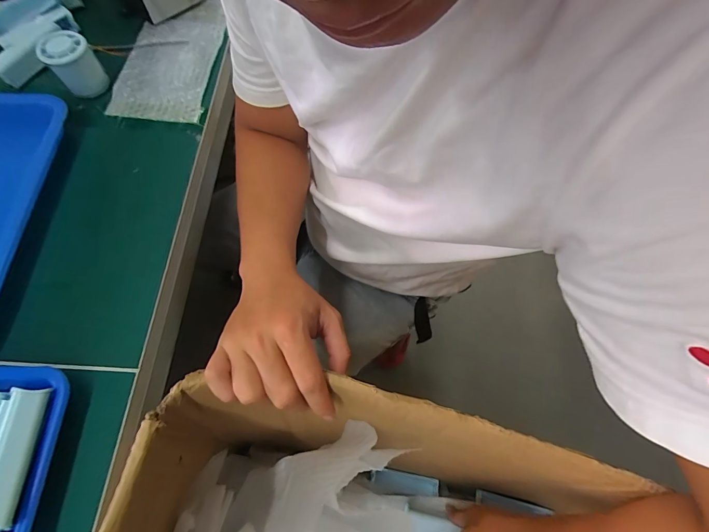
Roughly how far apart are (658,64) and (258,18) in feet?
0.87

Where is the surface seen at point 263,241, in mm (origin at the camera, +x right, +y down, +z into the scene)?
(-87, -23, 329)

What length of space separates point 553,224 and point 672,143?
5.8cm

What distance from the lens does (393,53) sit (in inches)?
7.54

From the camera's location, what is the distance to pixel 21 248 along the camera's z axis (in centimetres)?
37.4

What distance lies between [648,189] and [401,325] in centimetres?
43.8

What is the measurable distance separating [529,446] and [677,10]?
252mm

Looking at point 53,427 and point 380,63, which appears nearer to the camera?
point 380,63

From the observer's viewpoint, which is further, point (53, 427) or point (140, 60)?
point (140, 60)

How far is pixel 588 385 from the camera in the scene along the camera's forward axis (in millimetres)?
973

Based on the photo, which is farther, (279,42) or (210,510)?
(210,510)

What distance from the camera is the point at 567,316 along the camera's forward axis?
1.11 m

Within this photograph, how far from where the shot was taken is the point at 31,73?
19.12 inches

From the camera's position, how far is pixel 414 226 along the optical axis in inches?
10.39

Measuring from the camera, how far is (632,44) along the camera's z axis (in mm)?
112

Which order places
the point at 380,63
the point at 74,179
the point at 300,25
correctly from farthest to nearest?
the point at 74,179 → the point at 300,25 → the point at 380,63

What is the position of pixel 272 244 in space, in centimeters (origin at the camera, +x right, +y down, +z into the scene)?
(-7.7, -2.0, 32.8)

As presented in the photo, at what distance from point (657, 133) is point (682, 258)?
44 mm

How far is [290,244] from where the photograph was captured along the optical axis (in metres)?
0.34

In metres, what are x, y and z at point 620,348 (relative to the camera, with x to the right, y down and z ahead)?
(0.130, 0.041, 0.170)

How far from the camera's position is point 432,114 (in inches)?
7.57

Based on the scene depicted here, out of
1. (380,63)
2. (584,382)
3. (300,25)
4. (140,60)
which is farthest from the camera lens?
(584,382)

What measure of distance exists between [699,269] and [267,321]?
0.23 m
